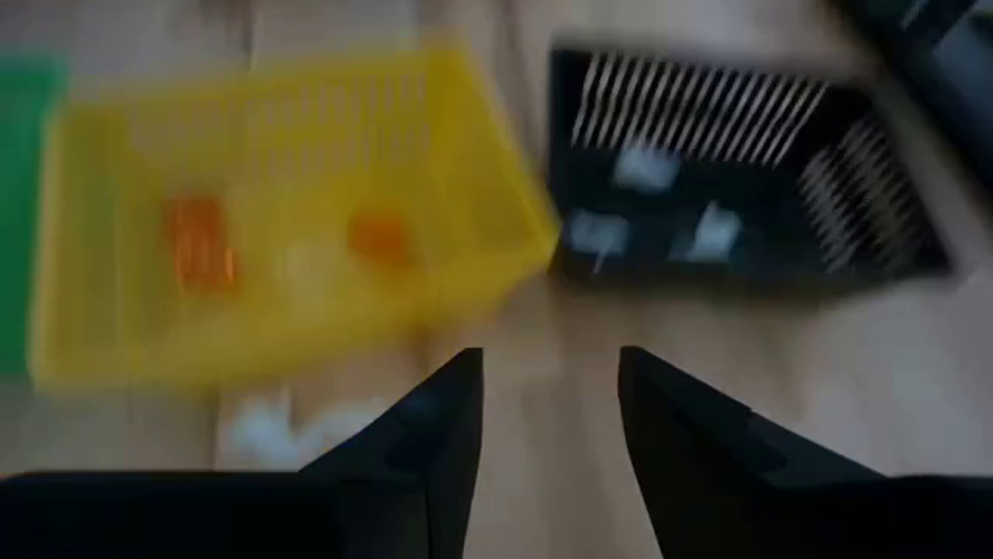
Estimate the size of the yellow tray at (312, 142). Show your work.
Actual size ≈ 15.3 cm
Edge pixels: (37, 259), (534, 181)
Size in the image = √((534 - 37)² + (259 - 181)²) = 503 px
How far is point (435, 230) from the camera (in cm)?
22.7
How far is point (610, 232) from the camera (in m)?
0.234
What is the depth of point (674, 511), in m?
0.079
